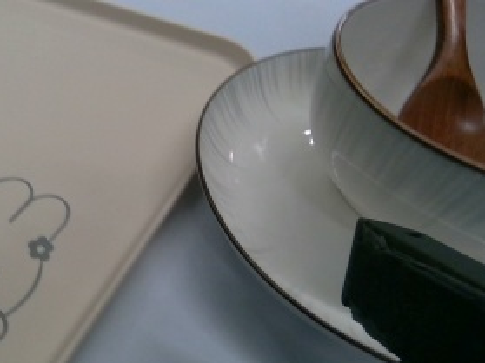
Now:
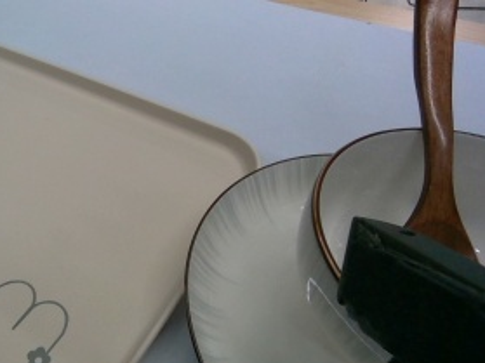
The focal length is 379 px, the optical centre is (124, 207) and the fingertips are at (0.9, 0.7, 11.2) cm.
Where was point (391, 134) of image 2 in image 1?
out of view
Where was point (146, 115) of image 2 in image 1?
[133, 28]
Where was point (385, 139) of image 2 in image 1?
[391, 1]
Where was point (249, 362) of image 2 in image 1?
[266, 235]
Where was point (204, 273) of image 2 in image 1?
[215, 158]
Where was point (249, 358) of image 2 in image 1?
[266, 232]
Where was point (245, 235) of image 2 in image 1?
[249, 128]
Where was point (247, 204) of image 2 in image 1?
[250, 96]
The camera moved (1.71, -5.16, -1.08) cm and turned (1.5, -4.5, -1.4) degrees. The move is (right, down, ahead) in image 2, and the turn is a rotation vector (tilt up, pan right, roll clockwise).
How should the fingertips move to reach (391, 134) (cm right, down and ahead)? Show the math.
Match in image 1: out of view, so can't triangulate
Estimated depth ~ 16.3 cm
Right of the camera = (x - centre x) * depth / focal length = (391 - 124) * 16.3 / 379 = 11.5 cm
Down from the camera = (y - centre y) * depth / focal length = (134 - 207) * 16.3 / 379 = -3.1 cm
Offset = (right, down, depth) - fingertips = (11.5, -3.1, 16.3) - (0.9, 0.7, 11.2) = (10.6, -3.8, 5.1) cm
Is that point where the fingertips would close? no
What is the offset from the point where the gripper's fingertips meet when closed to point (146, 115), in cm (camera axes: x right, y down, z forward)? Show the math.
Match in image 1: (133, 28)
Lens distortion: small
With the camera's turn undone = (133, 28) rotated by (-1.5, 4.5, 1.4) degrees = (167, 40)
Shift in y = 40 - 115 = -75 px
Pixels from centre = 40 - 207 = -167 px
Depth = (focal length * move down - pixels from centre * move ahead) / shift = (379 * (-5.16) - (-167) * (-1.08)) / (-75) = (-1955.64 - 180.36) / (-75) = -2136 / (-75) = 28.5 cm
Right of the camera = (x - centre x) * depth / focal length = (146 - 124) * 28.5 / 379 = 1.7 cm
Down from the camera = (y - centre y) * depth / focal length = (115 - 207) * 28.5 / 379 = -6.9 cm
Offset = (right, down, depth) - fingertips = (1.7, -6.9, 28.5) - (0.9, 0.7, 11.2) = (0.8, -7.6, 17.3) cm
Is that point where the fingertips would close? no
